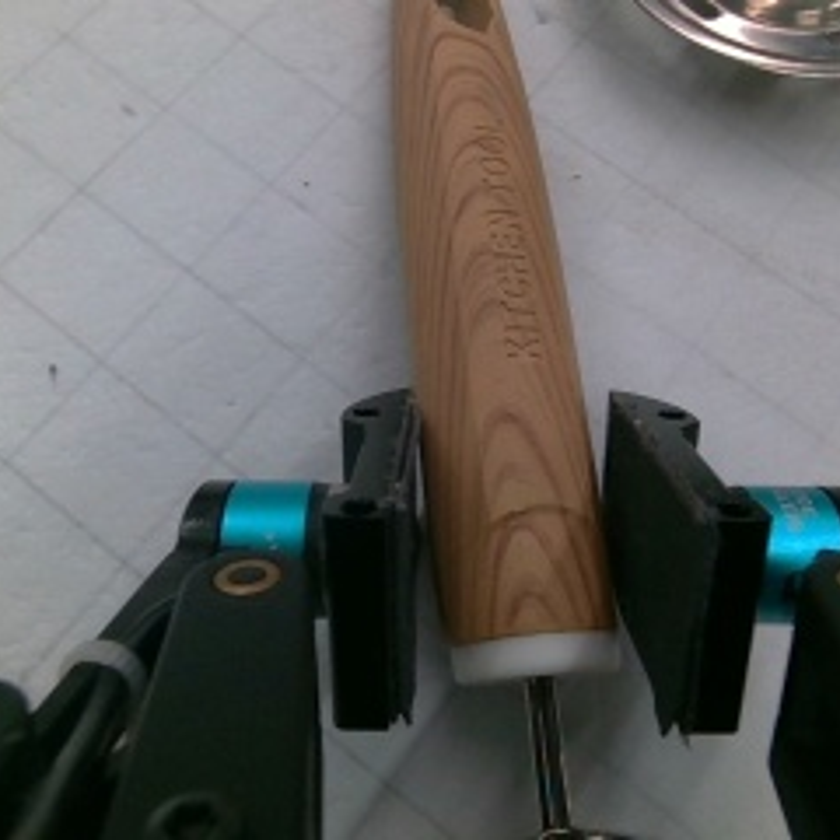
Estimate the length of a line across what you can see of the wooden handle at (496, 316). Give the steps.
Actual size ≈ 1.8 cm
Opposite edges: (415, 327), (564, 307)
Size in the image = √((564 - 415)² + (327 - 307)²) = 150 px
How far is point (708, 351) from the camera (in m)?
0.121
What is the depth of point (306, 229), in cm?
12.4
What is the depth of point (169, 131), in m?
0.128
